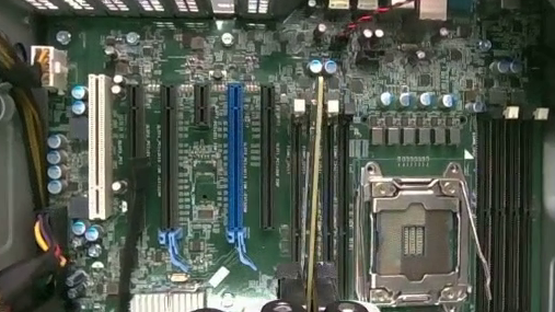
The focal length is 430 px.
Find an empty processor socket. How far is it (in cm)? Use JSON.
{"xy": [414, 232], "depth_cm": 28.3}
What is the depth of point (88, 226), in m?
0.26
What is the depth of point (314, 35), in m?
0.28
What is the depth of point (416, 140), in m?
0.28
